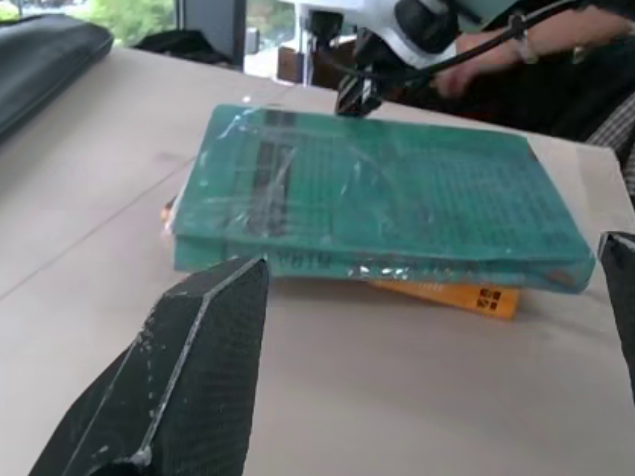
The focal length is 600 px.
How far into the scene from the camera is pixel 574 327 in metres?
0.348

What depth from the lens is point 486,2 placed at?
355mm

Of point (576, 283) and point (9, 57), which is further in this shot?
point (9, 57)

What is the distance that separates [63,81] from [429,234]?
405 millimetres

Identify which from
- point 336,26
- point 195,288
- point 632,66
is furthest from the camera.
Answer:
point 632,66

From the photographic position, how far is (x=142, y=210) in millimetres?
417

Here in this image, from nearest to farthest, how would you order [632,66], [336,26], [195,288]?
[195,288] → [336,26] → [632,66]

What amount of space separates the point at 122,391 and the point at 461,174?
355mm

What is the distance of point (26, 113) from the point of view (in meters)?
0.503

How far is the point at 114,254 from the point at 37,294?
0.050m

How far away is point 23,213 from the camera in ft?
1.296

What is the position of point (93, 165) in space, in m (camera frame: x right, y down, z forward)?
(-0.166, -0.055, 0.464)

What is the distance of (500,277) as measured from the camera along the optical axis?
0.320 meters

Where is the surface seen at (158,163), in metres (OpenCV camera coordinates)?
(-0.123, -0.058, 0.482)

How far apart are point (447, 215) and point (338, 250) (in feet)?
0.255

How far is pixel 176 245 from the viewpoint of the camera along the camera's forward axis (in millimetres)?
316

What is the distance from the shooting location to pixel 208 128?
417mm

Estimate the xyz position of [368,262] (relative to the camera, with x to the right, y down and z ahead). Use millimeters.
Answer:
(27, 13, 317)

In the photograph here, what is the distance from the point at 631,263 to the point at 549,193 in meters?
0.312

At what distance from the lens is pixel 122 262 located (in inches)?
14.20

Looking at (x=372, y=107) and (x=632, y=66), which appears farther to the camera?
(x=632, y=66)

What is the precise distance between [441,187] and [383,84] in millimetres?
100

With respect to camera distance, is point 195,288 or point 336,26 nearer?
point 195,288
